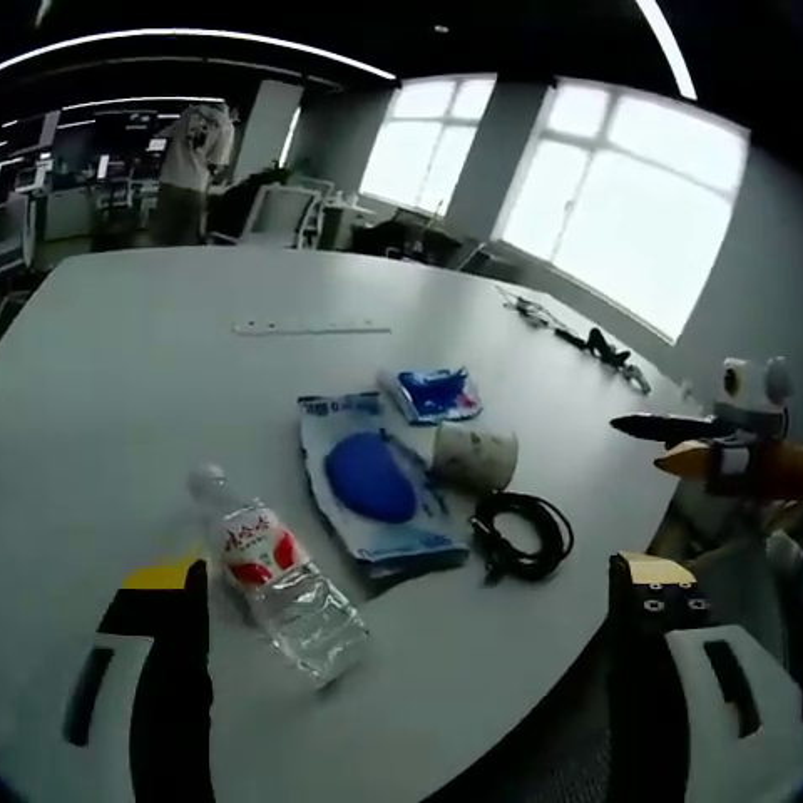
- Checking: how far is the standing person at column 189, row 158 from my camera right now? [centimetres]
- 164.6 cm
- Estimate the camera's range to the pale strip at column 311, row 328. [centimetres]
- 57.3 cm
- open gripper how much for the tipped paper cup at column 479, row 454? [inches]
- 3.3 in
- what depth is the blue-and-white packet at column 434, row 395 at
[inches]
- 18.9 in
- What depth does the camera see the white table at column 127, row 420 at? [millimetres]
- 289 mm
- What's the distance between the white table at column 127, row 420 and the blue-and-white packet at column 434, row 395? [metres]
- 0.381 m
